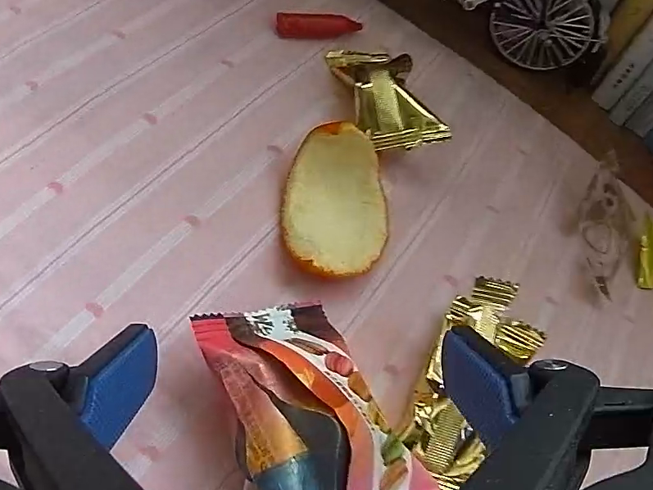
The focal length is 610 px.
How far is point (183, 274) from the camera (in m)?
0.207
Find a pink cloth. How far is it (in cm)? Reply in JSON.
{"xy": [120, 115], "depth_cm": 23.6}
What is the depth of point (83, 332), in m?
0.184
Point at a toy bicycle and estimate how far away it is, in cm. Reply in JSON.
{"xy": [547, 16], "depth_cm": 32.7}
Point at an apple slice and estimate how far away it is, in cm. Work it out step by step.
Position in the image: (333, 201)
Opposite edges: (283, 199), (385, 199)
Apparent span = 385 - 283 = 102 px
Actual span ≈ 4.0 cm
Depth = focal length * actual span / apparent span = 610 * 4.0 / 102 = 23.9 cm
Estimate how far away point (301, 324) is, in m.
0.184
